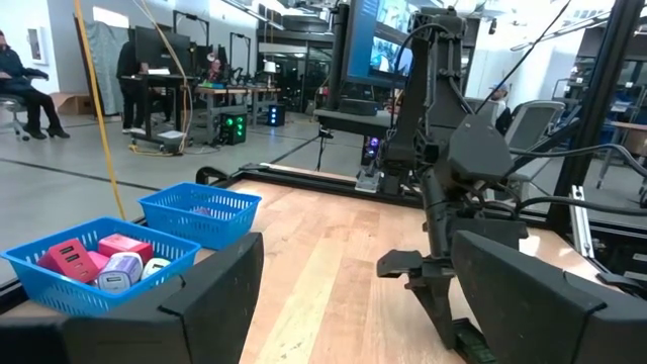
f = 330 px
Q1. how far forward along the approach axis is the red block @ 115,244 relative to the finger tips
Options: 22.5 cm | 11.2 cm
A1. 22.5 cm

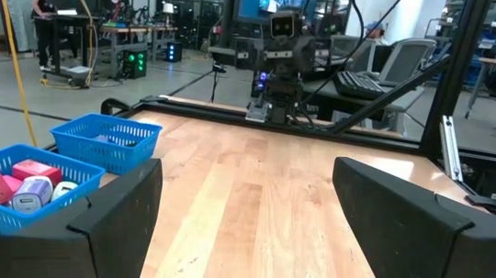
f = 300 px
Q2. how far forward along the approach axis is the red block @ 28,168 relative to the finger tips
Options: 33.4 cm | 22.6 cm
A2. 22.6 cm

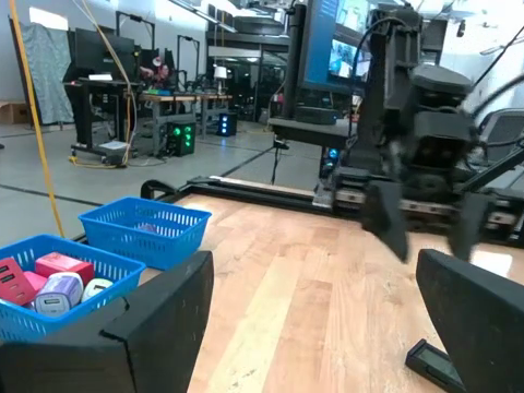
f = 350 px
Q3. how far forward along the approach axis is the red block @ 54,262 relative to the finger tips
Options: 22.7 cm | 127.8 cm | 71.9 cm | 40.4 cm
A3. 22.7 cm

